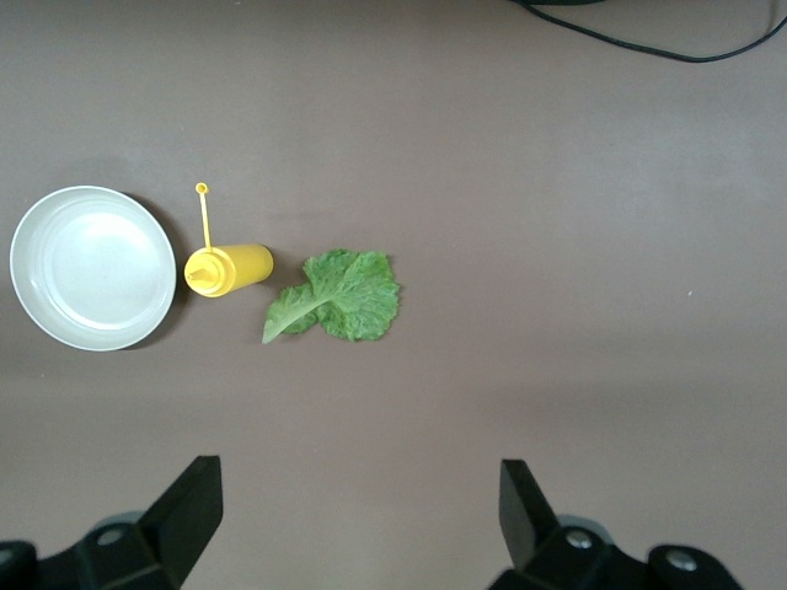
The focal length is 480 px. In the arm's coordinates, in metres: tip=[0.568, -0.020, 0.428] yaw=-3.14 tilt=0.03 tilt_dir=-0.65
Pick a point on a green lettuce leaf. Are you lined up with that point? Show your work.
Green lettuce leaf: at (351, 291)
Going straight down, the gripper lands at: (391, 311)
Gap right in the picture ≈ -0.047 m
Gap up in the picture ≈ 0.025 m
Picture right, in the arm's axes = (cos(yaw), sin(yaw)) = (cos(-3.14), sin(-3.14)) = (-1.000, -0.002)
Picture up, in the arm's axes = (-sin(yaw), cos(yaw)) = (0.002, -1.000)
Move = gap right × picture right + gap up × picture up = -0.047 × (-1.000, -0.002) + 0.025 × (0.002, -1.000) = (0.047, -0.025) m
New position = tip + move = (0.568, -0.020) + (0.047, -0.025) = (0.615, -0.045) m
Length of the move = √(0.047² + (-0.025)²) = 0.053 m
Lined up (within 0.02 m)? 0.053 ≥ 0.02, so no
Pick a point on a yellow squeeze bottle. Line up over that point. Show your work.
Yellow squeeze bottle: at (217, 269)
Going straight down, the gripper lands at: (391, 311)
Gap right in the picture ≈ -0.155 m
Gap up in the picture ≈ 0.059 m
Picture right, in the arm's axes = (cos(yaw), sin(yaw)) = (cos(-3.14), sin(-3.14)) = (-1.000, -0.002)
Picture up, in the arm's axes = (-sin(yaw), cos(yaw)) = (0.002, -1.000)
Move = gap right × picture right + gap up × picture up = -0.155 × (-1.000, -0.002) + 0.059 × (0.002, -1.000) = (0.155, -0.059) m
New position = tip + move = (0.568, -0.020) + (0.155, -0.059) = (0.723, -0.079) m
Length of the move = √(0.155² + (-0.059)²) = 0.166 m
Lined up before the move (within 0.02 m)? 0.166 ≥ 0.02, so no
